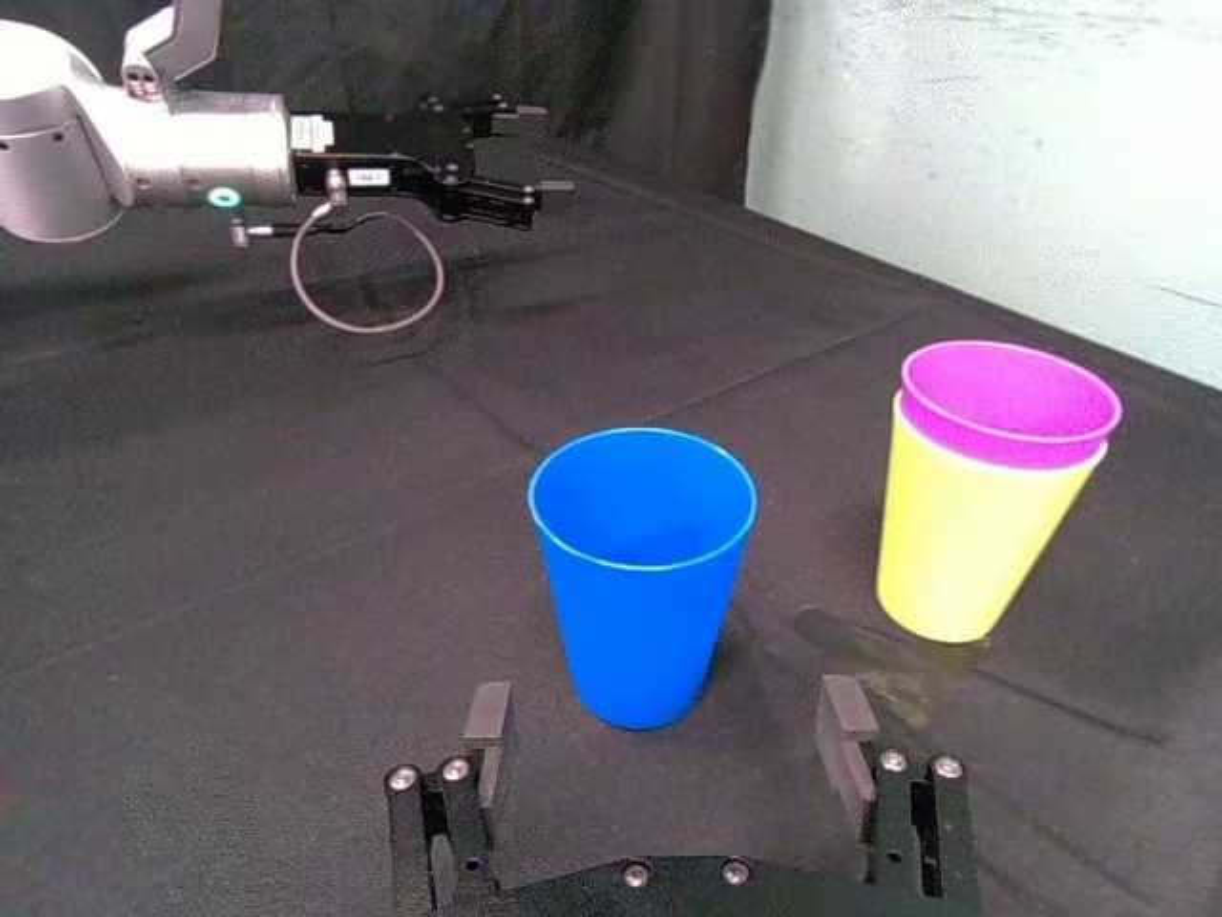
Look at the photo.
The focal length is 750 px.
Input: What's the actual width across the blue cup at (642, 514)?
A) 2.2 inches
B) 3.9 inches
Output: A
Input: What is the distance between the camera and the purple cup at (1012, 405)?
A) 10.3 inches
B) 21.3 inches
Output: A
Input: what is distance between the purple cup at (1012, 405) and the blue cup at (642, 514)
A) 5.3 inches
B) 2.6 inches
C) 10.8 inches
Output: A
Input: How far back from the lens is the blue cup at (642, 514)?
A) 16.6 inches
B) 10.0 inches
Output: B
